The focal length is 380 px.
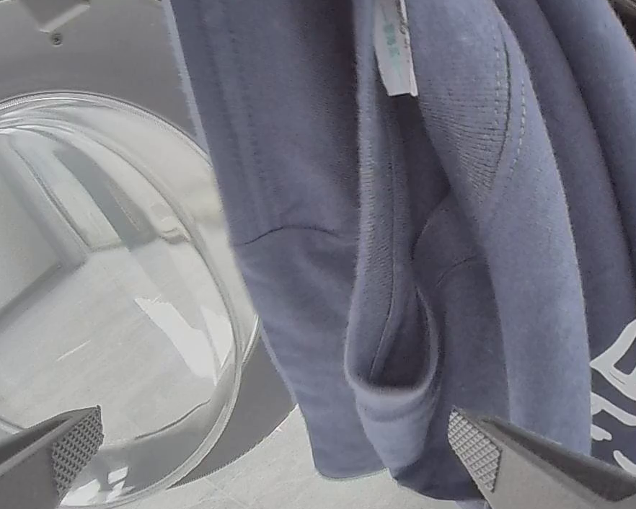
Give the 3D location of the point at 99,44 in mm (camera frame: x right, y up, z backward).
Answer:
(-148, 144, -205)

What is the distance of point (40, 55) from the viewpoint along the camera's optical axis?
0.19 metres

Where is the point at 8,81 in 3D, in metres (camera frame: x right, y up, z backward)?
(-0.212, 0.118, -0.188)

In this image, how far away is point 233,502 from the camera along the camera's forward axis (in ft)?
1.86

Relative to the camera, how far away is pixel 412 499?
1.510 ft

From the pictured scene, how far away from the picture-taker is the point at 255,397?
320 millimetres

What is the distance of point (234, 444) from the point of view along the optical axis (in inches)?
13.04

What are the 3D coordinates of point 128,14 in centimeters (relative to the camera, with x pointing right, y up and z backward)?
(-12.8, 16.7, -20.7)

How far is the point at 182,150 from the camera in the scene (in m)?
0.25

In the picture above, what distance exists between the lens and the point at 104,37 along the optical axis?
0.673ft

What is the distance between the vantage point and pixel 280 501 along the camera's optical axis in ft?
1.76

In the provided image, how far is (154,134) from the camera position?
238 millimetres
